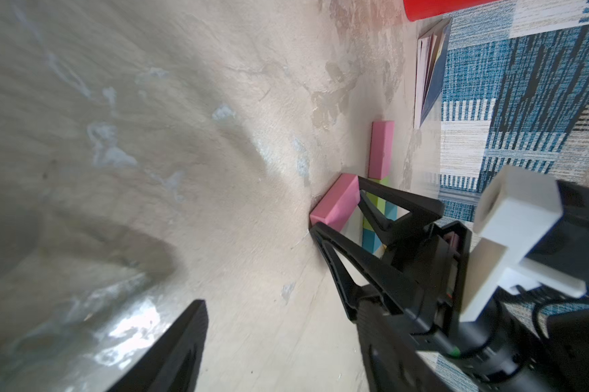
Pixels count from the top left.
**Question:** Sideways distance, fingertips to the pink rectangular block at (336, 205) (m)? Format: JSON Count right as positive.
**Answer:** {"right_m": 0.041}

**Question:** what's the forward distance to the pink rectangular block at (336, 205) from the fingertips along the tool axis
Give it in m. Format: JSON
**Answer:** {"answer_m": 0.090}

